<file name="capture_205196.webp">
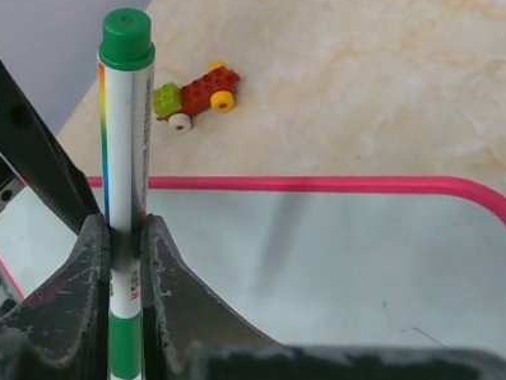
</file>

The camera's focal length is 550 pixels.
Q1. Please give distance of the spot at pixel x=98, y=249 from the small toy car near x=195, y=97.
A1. 57.4 cm

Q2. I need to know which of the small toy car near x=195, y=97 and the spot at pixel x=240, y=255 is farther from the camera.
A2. The small toy car near x=195, y=97

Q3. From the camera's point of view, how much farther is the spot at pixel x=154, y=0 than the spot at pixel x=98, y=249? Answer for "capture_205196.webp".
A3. 72.5 cm

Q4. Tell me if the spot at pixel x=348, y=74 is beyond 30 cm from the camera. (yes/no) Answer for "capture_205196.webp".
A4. Yes

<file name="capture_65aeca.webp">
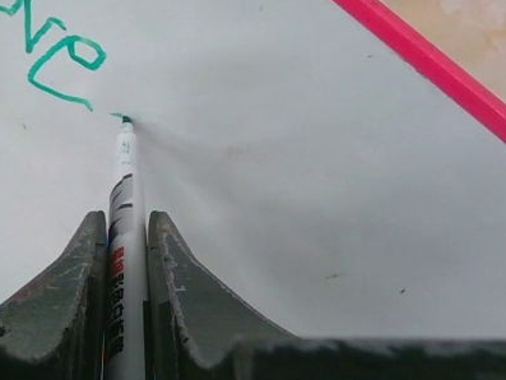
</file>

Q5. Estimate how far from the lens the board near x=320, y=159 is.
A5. 16.1 cm

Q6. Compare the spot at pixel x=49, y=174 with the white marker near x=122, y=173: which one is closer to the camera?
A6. The white marker near x=122, y=173

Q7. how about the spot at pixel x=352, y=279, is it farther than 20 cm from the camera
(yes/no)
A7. No

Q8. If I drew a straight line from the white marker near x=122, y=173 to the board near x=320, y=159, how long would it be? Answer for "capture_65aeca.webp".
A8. 5.6 cm

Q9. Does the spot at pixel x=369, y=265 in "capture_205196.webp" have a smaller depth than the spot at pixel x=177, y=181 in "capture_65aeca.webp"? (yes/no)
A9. No

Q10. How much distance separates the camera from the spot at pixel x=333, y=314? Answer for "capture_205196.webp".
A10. 29.3 cm

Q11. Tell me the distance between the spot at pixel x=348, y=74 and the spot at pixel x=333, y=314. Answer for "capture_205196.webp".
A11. 36.2 cm

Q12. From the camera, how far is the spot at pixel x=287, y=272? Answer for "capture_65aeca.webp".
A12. 18.2 cm

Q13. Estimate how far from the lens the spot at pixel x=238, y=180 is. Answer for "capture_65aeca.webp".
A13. 18.3 cm

